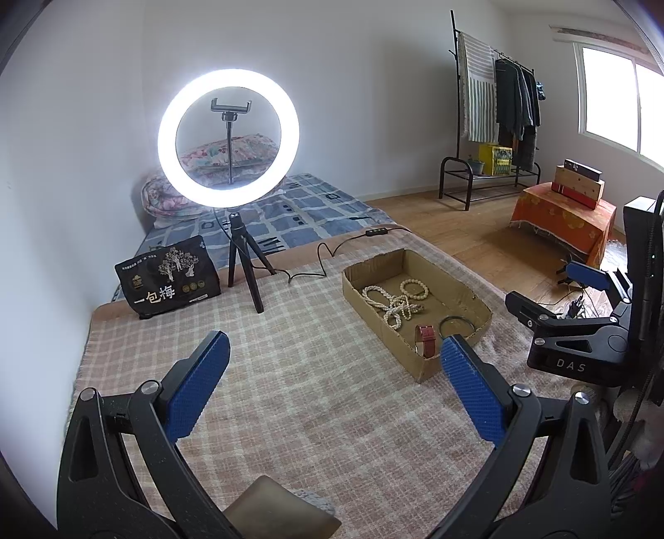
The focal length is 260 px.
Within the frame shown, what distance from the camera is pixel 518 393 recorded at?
0.061 meters

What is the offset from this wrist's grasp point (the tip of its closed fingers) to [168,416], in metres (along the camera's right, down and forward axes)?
(-0.052, 0.015, -0.073)

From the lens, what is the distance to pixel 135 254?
847 millimetres

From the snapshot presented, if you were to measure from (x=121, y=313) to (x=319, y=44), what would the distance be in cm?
185.0

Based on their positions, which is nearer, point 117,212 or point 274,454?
point 274,454

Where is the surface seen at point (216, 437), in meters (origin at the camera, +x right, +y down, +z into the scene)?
(-0.162, 0.245, 0.268)

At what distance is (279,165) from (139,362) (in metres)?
0.472

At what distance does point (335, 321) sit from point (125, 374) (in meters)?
0.440

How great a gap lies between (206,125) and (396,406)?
1658mm

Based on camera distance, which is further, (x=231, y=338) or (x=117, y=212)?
(x=117, y=212)

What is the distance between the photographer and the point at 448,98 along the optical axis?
1.814m

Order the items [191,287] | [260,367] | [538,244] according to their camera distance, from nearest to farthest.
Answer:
1. [260,367]
2. [191,287]
3. [538,244]

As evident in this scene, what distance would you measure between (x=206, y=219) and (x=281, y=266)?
0.640m

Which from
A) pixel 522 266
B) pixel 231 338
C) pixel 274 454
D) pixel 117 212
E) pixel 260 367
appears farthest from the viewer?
pixel 522 266

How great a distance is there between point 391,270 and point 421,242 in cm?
18.8

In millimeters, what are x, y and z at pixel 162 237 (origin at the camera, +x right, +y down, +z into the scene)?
(-738, -103, 935)

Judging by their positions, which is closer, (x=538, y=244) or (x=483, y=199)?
(x=538, y=244)

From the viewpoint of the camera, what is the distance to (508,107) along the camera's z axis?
1.504 m

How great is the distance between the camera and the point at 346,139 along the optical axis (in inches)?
67.19

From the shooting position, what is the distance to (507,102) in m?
1.492

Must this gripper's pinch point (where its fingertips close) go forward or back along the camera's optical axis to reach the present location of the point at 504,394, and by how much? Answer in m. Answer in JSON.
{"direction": "back", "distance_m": 0.067}

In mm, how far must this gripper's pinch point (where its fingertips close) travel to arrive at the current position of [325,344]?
305

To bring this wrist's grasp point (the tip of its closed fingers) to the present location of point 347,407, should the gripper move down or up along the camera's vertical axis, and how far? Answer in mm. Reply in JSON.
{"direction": "down", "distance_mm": 168}

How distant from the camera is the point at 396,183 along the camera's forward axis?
80.53 inches

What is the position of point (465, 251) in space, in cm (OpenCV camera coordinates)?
(73.0, -5.8, 126.9)

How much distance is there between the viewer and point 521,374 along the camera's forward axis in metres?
0.301

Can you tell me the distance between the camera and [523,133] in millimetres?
1653
